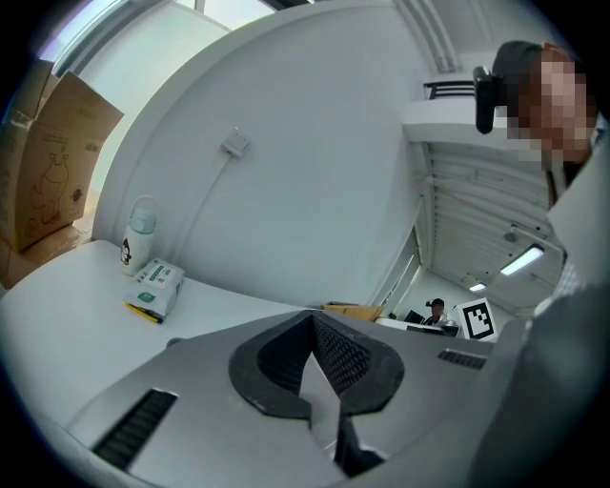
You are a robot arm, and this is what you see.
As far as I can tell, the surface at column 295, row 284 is 32.1 inches from the camera.
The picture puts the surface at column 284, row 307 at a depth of 23.9 inches.
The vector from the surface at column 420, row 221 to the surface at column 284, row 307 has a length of 101.6 inches.
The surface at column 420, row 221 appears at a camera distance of 81.0 inches.
